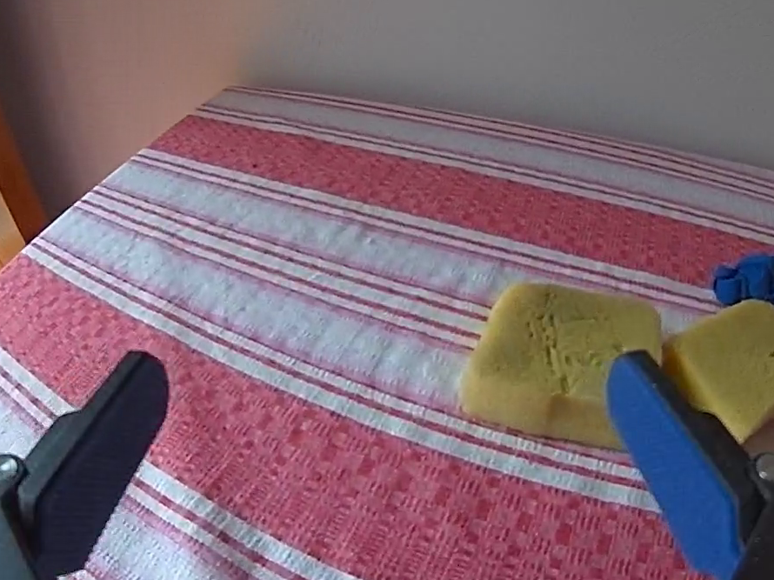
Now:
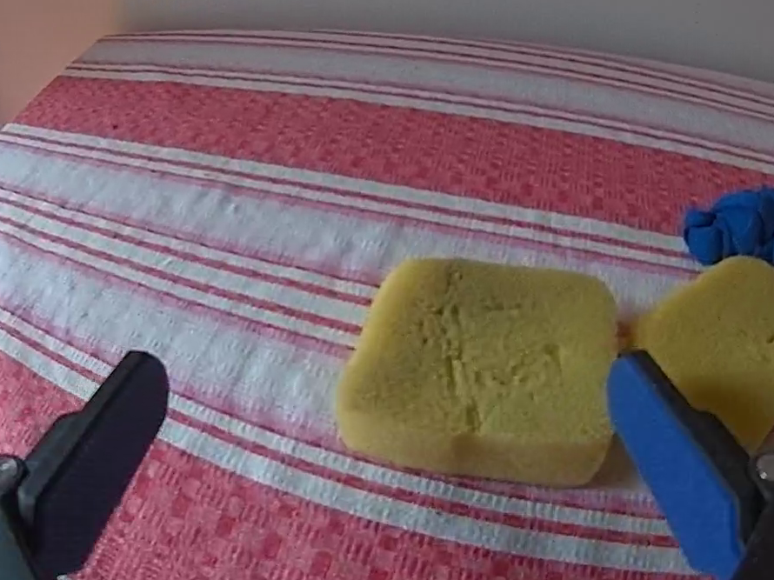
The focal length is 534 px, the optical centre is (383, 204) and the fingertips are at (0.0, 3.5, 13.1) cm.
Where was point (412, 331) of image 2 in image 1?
[522, 328]
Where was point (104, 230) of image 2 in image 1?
[255, 246]
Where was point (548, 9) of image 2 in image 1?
[617, 108]
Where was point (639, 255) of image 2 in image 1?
[679, 300]
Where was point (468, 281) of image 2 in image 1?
[560, 299]
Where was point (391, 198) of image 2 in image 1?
[495, 245]
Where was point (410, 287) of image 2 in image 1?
[519, 299]
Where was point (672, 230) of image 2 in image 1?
[704, 283]
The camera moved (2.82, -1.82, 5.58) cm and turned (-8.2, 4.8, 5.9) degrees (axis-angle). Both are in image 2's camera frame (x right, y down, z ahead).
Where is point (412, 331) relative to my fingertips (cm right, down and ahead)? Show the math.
In image 1: (522, 328)
Lens distortion: small
With the camera's turn undone = (522, 328) rotated by (8.2, -4.8, -5.9) degrees = (480, 236)
Disparity in y = 236 - 331 = -95 px
Pixels from centre = 236 - 204 = 32 px
Depth = (focal length · move down - pixels from centre · move ahead) / disparity = (534 · (-1.82) - 32 · 5.58) / (-95) = (-971.88 - 178.56) / (-95) = -1150.44 / (-95) = 12.1 cm
Right of the camera = (x - centre x) · depth / focal length = (412 - 383) · 12.1 / 534 = 0.7 cm
Down from the camera = (y - centre y) · depth / focal length = (331 - 204) · 12.1 / 534 = 2.9 cm
Offset = (right, down, depth) - fingertips = (0.7, 2.9, 12.1) - (0.0, 3.5, 13.1) = (0.7, -0.6, -1.0) cm
Would the fingertips close on that exact spot? yes
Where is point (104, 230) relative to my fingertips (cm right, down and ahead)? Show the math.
In image 1: (255, 246)
Lens distortion: too large to triangulate
Estimated depth ≈ 19.0 cm
Right of the camera ≈ -11.0 cm
Down from the camera ≈ 1.0 cm
Offset = (right, down, depth) - fingertips = (-11.0, 1.0, 19.0) - (0.0, 3.5, 13.1) = (-11.0, -2.5, 5.9) cm
Would the fingertips close on that exact spot? no
